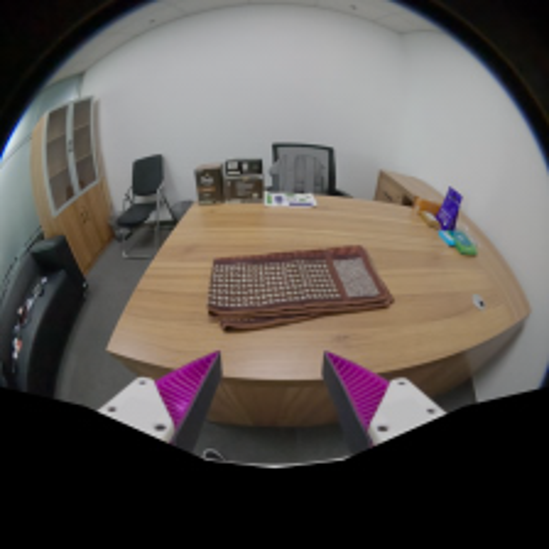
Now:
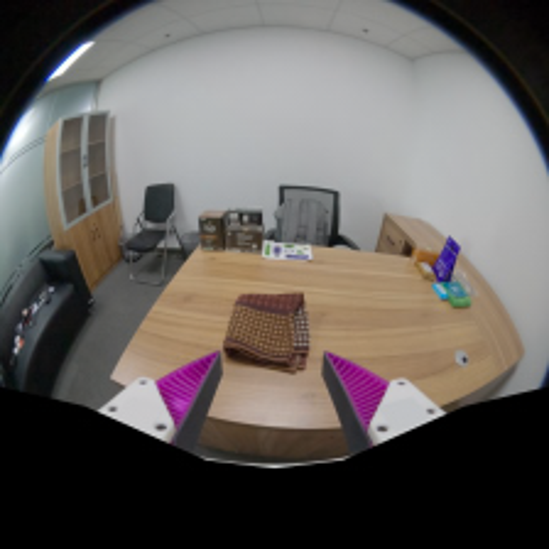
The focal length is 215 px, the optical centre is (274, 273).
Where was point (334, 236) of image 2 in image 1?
[332, 191]
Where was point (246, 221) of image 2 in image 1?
[245, 170]
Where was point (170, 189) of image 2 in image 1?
[158, 160]
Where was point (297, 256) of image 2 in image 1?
[300, 203]
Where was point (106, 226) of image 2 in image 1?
[95, 207]
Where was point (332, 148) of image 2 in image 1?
[323, 108]
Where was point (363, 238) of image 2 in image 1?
[360, 194]
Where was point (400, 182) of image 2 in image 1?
[393, 142]
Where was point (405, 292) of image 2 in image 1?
[414, 237]
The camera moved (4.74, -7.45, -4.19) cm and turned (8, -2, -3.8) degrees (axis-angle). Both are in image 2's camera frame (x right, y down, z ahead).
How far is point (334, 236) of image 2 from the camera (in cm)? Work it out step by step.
In image 1: (332, 191)
Lens distortion: too large to triangulate
Estimated depth ≈ 140.7 cm
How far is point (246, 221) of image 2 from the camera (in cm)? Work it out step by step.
In image 1: (245, 170)
Lens distortion: too large to triangulate
Estimated depth ≈ 77.2 cm
